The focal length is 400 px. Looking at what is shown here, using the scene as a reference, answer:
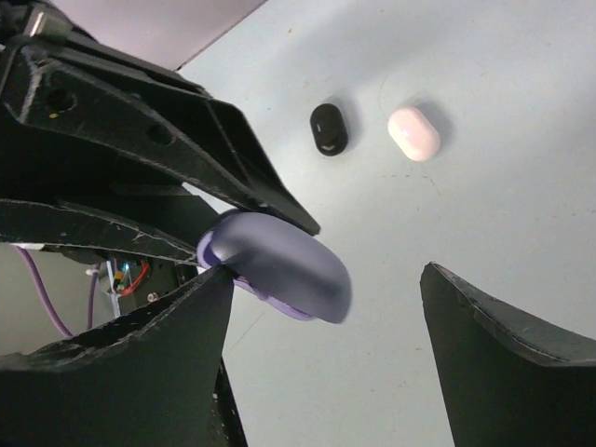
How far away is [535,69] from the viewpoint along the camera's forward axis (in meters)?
0.39

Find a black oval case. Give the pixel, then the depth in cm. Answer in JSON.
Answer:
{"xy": [329, 127], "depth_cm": 46.1}

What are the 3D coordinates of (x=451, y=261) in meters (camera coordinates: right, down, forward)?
(0.152, 0.037, 0.385)

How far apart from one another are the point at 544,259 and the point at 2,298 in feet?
2.69

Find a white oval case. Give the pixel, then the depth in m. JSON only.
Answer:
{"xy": [413, 133], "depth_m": 0.408}

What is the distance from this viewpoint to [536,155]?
0.37 m

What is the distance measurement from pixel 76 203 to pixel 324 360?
326mm

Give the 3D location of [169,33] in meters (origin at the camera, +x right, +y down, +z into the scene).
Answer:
(-0.204, -0.303, 0.656)

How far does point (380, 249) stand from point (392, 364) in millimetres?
117

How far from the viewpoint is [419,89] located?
0.44 metres

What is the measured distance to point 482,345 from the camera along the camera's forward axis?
0.286 ft

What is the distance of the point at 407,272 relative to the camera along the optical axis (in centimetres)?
40.3

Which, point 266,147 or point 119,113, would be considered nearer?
point 119,113

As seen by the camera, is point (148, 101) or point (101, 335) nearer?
point (101, 335)

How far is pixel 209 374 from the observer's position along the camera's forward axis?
120mm

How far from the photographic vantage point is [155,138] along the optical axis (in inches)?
6.04

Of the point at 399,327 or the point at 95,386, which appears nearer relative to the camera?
the point at 95,386

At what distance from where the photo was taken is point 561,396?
57mm

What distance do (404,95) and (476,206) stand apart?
6.09 inches
